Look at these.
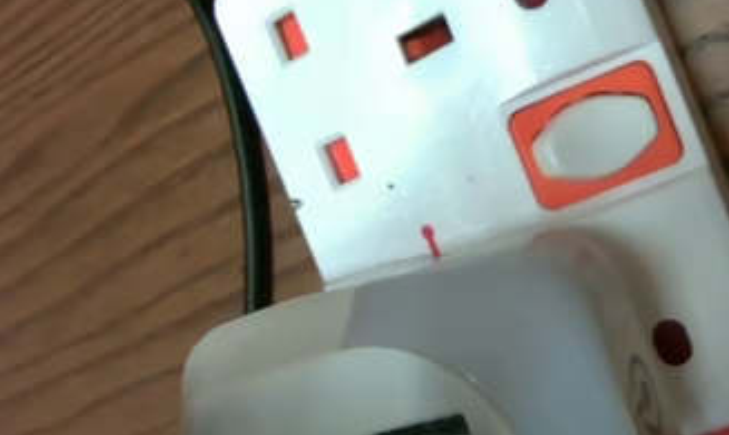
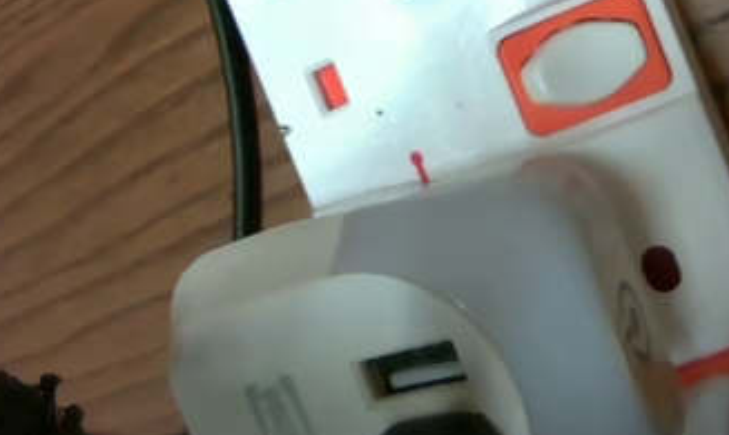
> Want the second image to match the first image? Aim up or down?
up
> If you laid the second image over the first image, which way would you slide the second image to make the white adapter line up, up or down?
down
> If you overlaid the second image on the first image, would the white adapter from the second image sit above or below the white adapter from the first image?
above
